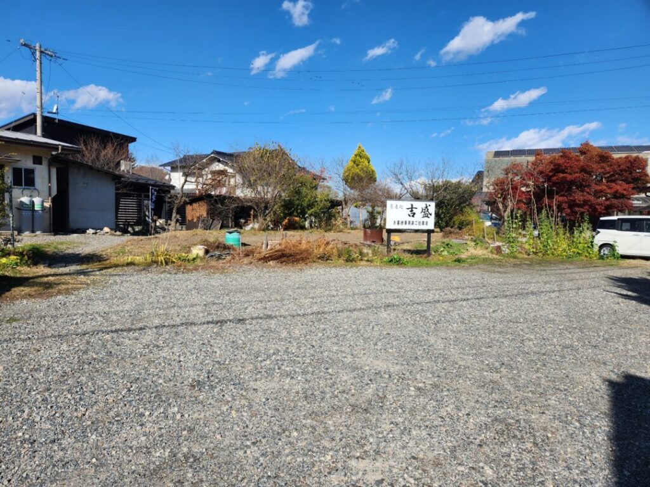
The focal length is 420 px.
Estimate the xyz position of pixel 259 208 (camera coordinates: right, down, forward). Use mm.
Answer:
(-3104, -1681, 20141)

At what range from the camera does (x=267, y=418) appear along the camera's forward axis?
7.98 ft

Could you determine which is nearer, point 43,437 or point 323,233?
point 43,437

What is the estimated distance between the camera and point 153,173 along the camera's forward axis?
3394 centimetres

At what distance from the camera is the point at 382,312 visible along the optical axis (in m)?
5.03

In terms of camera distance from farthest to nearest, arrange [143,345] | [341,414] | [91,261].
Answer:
[91,261], [143,345], [341,414]

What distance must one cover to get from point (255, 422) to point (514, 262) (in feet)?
31.3

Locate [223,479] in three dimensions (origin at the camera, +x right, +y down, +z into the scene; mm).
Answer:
(-455, 1064, 1899)

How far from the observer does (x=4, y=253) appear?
7.51 metres

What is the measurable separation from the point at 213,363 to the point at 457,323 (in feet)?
8.80

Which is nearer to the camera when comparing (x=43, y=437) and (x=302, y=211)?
(x=43, y=437)

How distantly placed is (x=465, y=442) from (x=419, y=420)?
0.97 ft

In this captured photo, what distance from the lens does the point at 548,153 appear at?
3025 centimetres

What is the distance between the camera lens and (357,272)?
825 centimetres

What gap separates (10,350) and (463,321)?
4.28 m

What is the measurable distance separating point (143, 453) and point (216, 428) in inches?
15.0

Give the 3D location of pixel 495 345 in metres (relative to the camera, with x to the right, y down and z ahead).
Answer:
(1.56, 0.94, 3.85)

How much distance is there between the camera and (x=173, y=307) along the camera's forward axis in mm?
5000

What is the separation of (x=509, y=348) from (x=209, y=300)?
3.56 m

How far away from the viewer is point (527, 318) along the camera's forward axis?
4.89m

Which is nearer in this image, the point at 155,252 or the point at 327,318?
the point at 327,318

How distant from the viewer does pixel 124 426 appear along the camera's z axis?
7.58ft

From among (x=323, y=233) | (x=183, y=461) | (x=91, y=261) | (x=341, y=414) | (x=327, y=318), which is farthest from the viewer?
(x=323, y=233)
